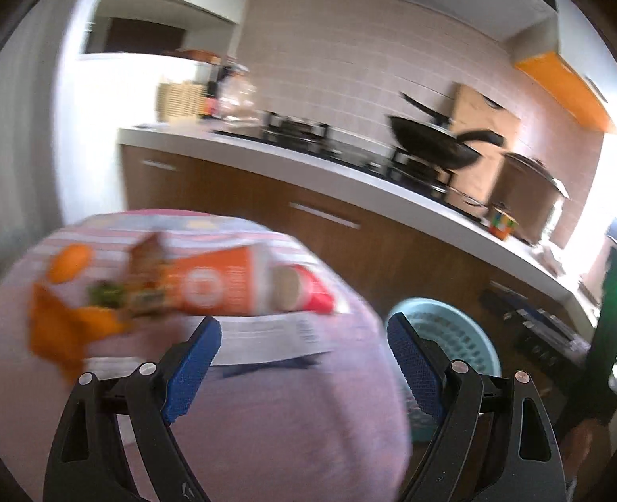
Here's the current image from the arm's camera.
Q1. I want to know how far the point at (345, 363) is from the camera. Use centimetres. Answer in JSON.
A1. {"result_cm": 25.3}

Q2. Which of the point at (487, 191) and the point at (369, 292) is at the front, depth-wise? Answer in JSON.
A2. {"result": "point at (369, 292)"}

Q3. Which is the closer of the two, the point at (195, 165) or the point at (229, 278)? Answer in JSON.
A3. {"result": "point at (229, 278)"}

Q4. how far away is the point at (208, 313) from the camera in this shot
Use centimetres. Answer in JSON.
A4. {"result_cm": 23.7}

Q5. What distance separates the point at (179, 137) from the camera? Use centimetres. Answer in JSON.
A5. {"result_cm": 50.1}

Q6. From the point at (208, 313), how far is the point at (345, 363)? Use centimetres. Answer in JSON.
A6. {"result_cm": 16.0}

